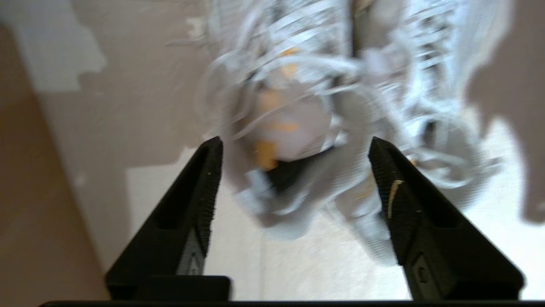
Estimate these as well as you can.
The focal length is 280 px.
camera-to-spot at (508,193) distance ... 11.8 inches.
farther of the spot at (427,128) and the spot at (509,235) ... The spot at (509,235).
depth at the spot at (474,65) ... 9.7 inches.
